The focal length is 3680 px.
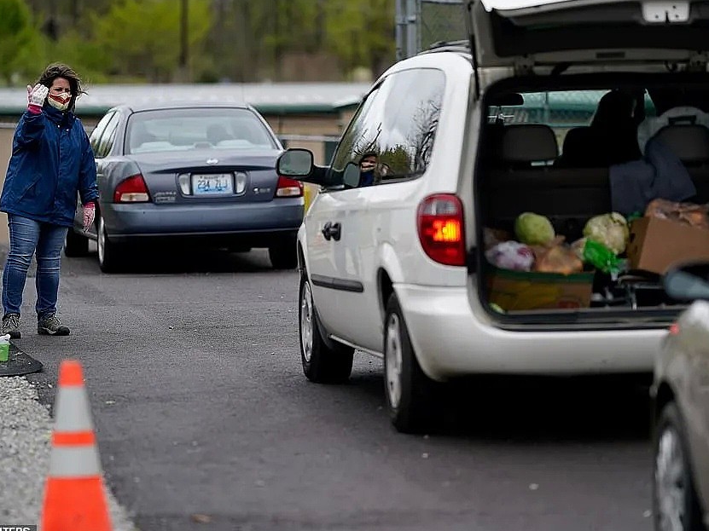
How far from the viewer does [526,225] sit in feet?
56.2

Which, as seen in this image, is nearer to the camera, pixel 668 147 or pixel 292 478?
pixel 292 478

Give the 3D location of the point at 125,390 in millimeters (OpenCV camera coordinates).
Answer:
(-1214, 666, 19554)

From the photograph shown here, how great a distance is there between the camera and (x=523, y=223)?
17.2 meters

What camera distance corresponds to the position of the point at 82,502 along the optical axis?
11669 millimetres

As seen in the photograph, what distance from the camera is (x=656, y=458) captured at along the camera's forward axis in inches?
458

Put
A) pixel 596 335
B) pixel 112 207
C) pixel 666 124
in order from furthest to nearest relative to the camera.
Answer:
pixel 112 207
pixel 666 124
pixel 596 335

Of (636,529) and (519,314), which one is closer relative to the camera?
(636,529)

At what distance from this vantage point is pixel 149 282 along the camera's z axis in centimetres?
3339

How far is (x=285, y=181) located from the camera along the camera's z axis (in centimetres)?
3479

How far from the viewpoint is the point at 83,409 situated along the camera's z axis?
38.9 ft

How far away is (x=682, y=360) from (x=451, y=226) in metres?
4.55

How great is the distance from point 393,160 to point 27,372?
414 centimetres

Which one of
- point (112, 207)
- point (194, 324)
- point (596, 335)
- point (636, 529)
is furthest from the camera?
point (112, 207)

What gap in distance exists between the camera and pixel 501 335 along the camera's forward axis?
15.2 meters

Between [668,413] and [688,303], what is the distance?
4641 mm

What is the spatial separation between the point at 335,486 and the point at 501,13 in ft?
7.06

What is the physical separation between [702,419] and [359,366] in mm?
11330

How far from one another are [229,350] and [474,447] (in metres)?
7.15

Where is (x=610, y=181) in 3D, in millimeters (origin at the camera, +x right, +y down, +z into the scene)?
(1252, -413, 18009)

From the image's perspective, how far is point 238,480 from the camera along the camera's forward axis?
48.0 ft

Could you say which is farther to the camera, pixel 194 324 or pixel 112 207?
pixel 112 207

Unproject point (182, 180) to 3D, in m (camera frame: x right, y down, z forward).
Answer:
(-1.59, -0.79, 34.07)
